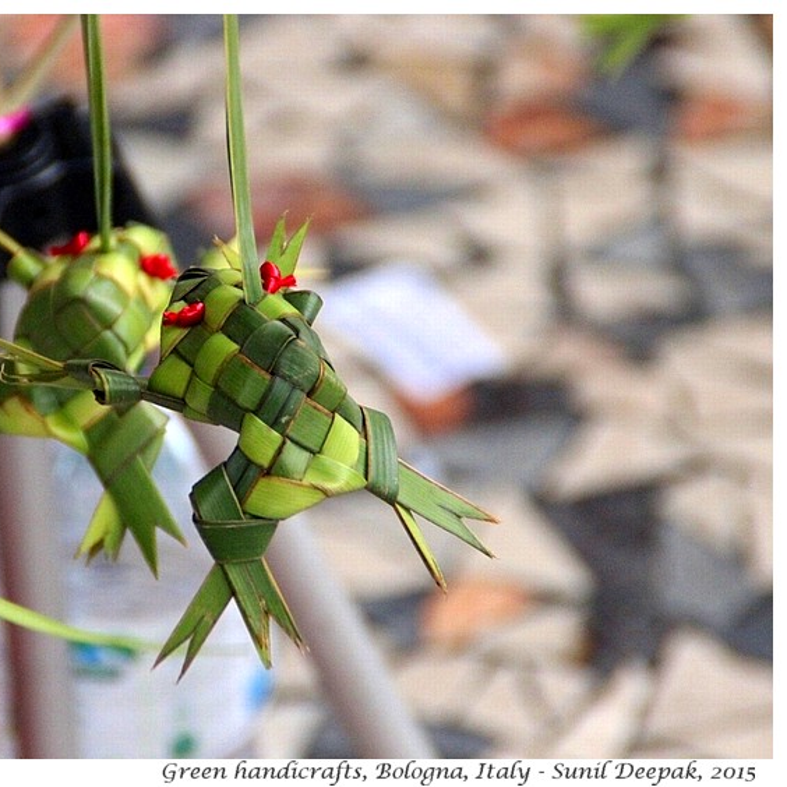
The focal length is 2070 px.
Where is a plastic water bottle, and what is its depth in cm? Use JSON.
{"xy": [151, 616], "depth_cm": 119.5}
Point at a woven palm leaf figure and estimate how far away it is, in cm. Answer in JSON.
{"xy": [271, 429], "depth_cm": 66.1}
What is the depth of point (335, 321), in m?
1.756
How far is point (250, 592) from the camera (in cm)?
66.3
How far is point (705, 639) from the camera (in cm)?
147.2
